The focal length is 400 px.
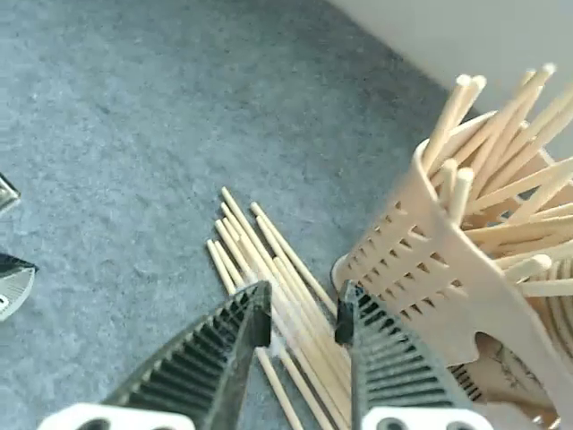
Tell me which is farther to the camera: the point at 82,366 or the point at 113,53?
the point at 113,53

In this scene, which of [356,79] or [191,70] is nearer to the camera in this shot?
[191,70]

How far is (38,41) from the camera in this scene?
1.212 feet

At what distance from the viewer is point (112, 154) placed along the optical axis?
0.331 meters

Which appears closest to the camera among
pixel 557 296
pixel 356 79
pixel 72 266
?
pixel 557 296

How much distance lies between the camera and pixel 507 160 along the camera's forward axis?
0.214 metres

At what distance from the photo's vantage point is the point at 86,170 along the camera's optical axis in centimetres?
32.0

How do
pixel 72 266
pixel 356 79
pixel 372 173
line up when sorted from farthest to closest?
pixel 356 79, pixel 372 173, pixel 72 266

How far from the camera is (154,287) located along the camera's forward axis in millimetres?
288

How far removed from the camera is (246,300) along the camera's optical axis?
0.118 metres

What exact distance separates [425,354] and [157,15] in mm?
433

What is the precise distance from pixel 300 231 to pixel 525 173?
169 millimetres

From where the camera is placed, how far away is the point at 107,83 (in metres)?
0.363

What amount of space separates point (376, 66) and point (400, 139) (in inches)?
3.84

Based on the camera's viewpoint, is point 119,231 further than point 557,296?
Yes

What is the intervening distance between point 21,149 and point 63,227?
0.080 metres

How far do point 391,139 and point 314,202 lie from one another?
0.112 meters

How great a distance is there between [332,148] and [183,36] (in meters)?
0.190

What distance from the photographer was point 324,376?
27.6 centimetres

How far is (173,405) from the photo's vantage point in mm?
79

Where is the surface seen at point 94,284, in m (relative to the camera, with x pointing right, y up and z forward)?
(-0.140, -0.048, 0.281)

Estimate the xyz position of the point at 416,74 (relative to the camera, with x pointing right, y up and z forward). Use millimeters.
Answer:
(132, 155, 446)

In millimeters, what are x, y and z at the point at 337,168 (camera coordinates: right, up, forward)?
(36, 42, 367)
